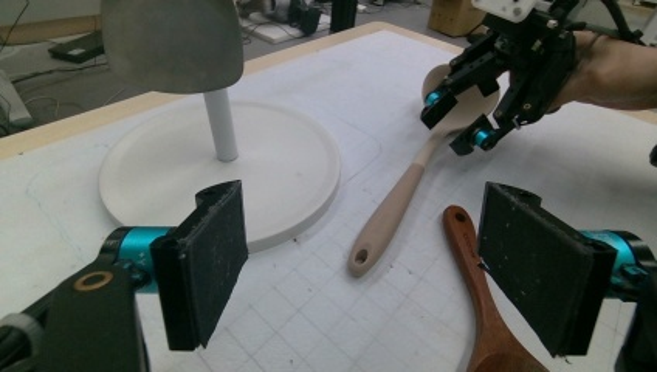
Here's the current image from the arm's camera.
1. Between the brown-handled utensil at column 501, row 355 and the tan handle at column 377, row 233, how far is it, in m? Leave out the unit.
0.107
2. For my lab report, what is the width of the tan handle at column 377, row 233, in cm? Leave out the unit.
2.0
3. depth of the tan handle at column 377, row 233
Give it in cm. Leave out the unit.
25.2
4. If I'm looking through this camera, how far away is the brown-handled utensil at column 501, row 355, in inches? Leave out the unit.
7.7
